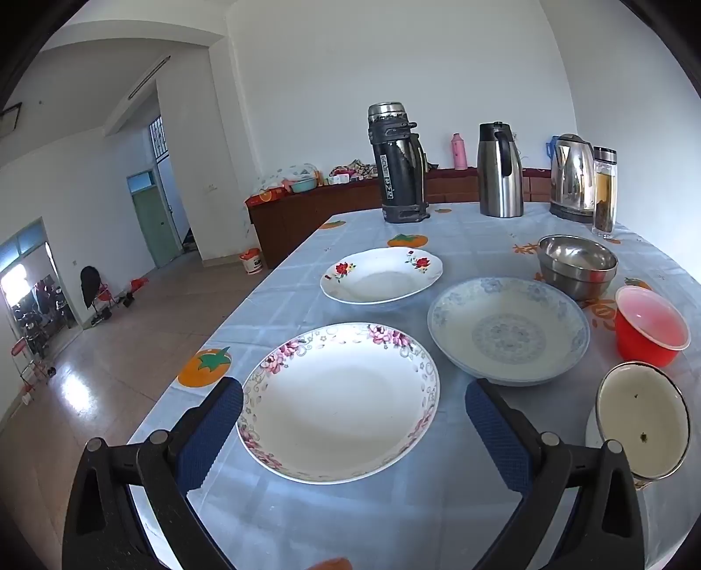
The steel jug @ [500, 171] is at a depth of 0.55 m.
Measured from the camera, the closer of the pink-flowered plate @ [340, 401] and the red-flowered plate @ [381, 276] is the pink-flowered plate.
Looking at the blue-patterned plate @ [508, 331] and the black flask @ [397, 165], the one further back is the black flask.
